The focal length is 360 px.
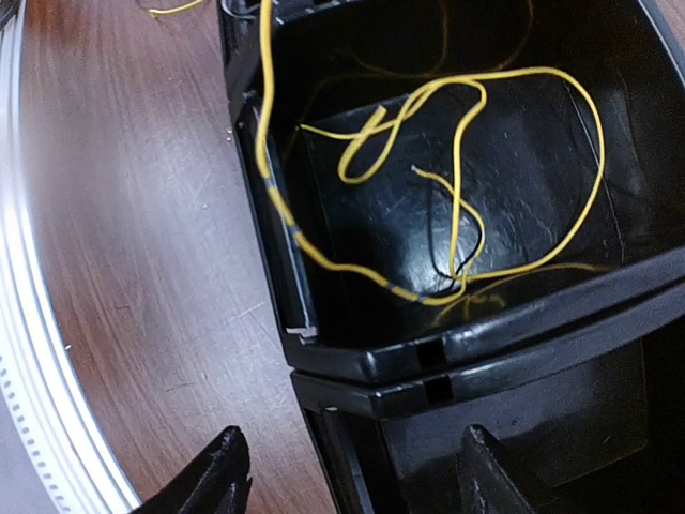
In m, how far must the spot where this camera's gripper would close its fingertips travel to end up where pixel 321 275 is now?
0.068

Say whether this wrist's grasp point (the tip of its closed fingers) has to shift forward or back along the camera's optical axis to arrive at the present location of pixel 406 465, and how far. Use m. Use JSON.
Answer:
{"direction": "forward", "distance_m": 0.068}

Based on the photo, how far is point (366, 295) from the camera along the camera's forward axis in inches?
6.49

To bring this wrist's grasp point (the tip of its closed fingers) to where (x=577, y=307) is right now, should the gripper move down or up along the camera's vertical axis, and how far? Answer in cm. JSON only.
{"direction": "up", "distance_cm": 4.1}

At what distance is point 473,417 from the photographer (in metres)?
0.155

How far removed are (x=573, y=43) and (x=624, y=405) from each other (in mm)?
184

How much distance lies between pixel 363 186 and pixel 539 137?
9.1 centimetres

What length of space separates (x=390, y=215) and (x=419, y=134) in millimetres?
42

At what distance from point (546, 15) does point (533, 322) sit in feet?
0.419

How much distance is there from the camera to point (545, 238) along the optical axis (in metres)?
0.153

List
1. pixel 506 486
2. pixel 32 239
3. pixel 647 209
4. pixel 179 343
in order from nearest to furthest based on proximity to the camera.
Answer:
pixel 506 486, pixel 647 209, pixel 179 343, pixel 32 239

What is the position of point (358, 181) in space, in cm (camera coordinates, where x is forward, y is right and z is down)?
(16.8, 0.5, -3.4)

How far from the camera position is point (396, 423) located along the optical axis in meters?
0.161

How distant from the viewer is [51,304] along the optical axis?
0.202 meters

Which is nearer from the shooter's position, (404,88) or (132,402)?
(404,88)

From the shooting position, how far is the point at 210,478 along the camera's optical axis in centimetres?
6.7

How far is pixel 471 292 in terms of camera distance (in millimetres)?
154

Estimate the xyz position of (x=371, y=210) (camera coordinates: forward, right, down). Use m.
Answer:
(0.166, 0.011, -0.020)

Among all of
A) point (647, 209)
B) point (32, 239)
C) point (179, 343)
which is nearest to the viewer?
point (647, 209)

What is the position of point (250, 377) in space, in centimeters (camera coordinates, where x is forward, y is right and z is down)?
(17.5, -5.0, 6.3)

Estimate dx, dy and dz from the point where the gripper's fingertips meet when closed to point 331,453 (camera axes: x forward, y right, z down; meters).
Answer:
(0.036, -0.008, 0.023)

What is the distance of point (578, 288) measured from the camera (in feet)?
0.263

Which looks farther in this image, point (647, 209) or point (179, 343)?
point (179, 343)

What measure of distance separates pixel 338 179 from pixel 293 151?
1.13 inches

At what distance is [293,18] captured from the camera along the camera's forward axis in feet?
0.319

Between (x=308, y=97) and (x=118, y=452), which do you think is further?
(x=118, y=452)

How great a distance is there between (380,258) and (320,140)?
64 mm
